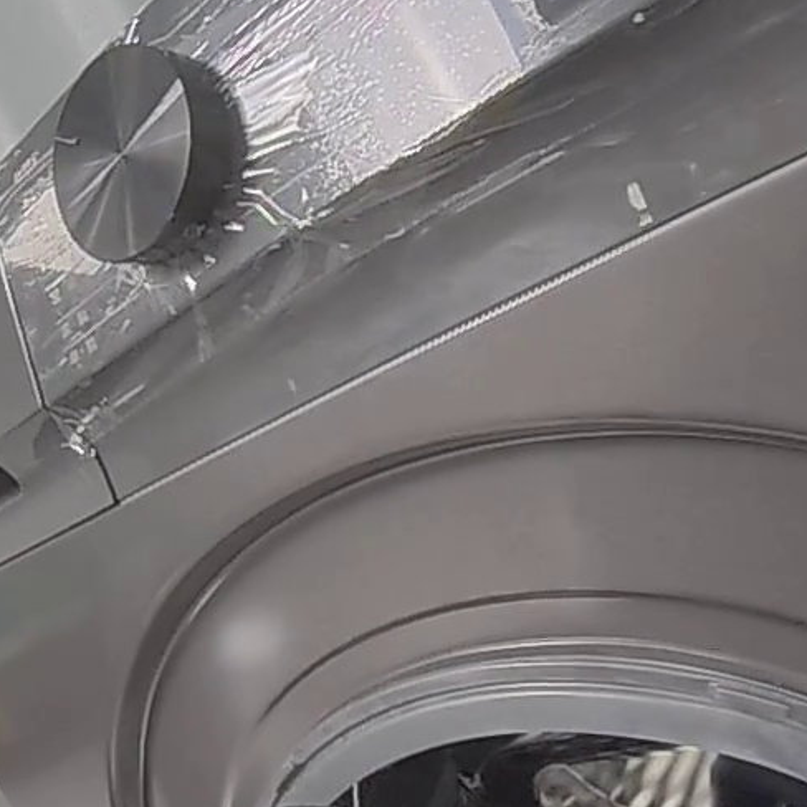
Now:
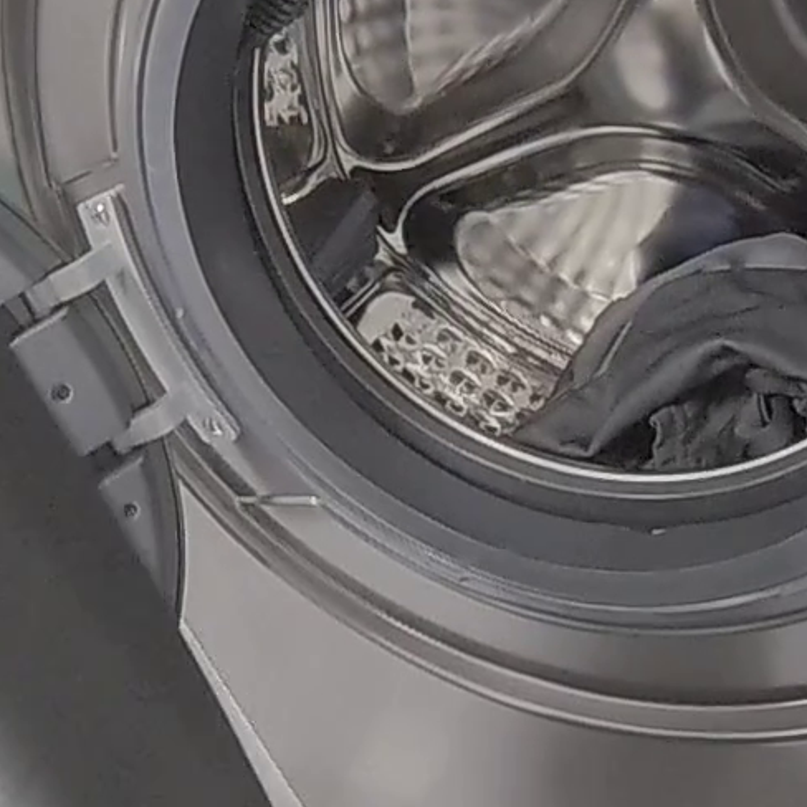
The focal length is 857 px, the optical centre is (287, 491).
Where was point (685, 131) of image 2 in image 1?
hidden
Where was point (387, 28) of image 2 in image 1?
hidden
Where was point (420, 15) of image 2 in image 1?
hidden
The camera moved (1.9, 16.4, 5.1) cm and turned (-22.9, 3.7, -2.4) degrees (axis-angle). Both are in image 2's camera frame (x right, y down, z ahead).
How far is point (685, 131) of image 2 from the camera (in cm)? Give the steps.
Match in image 1: hidden, so can't triangulate
Depth by eye ≈ 47.5 cm
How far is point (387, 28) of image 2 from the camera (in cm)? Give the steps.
Match in image 1: hidden, so can't triangulate
Depth by eye ≈ 55.0 cm
